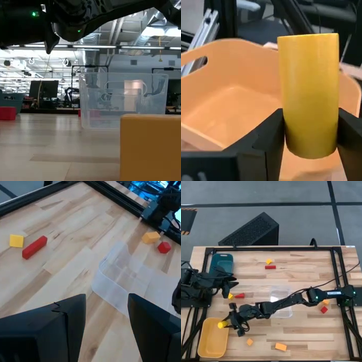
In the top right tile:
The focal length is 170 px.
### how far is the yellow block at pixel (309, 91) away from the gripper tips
3.4 cm

